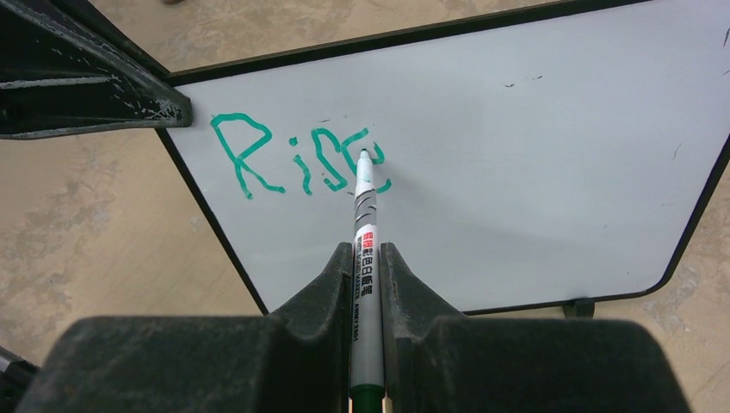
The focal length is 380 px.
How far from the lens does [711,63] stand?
17.3 centimetres

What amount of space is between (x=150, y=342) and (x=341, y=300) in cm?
5.8

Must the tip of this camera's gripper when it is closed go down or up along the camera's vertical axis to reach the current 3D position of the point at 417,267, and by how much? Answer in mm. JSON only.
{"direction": "down", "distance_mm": 22}

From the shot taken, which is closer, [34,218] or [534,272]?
[534,272]

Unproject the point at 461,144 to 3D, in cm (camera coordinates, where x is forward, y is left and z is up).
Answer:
(19.9, -4.8, 3.7)

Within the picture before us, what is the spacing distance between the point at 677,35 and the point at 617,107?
3.6 centimetres

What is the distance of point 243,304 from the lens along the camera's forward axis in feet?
1.117

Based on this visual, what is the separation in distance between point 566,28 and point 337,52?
10.2cm

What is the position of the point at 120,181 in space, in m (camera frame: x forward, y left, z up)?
(0.390, 0.265, 0.033)

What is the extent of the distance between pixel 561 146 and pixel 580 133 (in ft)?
0.036

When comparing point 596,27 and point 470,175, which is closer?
point 596,27

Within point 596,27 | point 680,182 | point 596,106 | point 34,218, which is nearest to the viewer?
point 596,27

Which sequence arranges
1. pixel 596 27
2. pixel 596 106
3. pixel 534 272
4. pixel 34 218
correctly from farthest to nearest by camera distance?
pixel 34 218 → pixel 534 272 → pixel 596 106 → pixel 596 27

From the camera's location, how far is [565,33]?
16.5 cm

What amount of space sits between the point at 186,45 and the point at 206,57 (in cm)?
4.0

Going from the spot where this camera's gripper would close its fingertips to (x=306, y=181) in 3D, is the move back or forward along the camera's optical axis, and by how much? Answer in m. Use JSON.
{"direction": "forward", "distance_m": 0.064}

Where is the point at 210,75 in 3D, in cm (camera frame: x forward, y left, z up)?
(17.6, 7.7, 6.5)

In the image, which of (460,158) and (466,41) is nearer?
(466,41)

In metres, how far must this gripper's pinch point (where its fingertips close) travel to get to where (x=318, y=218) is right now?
0.087

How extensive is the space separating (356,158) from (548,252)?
0.144 m

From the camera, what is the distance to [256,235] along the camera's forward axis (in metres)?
0.239

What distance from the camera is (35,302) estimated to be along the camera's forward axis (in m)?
0.370

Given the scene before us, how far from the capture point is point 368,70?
0.572ft

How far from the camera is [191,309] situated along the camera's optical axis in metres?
0.346

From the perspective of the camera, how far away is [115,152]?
399mm

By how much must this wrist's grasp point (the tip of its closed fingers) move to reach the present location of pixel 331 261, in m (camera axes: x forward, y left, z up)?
(-0.031, 0.011, 0.000)

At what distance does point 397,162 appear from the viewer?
20.6 centimetres
